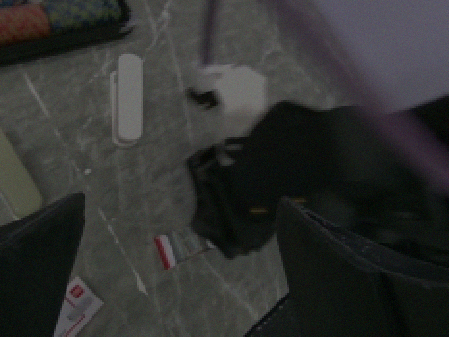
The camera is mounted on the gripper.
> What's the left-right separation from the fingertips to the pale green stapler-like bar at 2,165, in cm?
Left 16.9 cm
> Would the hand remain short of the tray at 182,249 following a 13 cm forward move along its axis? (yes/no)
No
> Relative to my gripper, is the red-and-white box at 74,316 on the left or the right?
Left
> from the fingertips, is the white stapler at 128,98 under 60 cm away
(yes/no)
Yes
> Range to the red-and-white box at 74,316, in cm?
31.5 cm
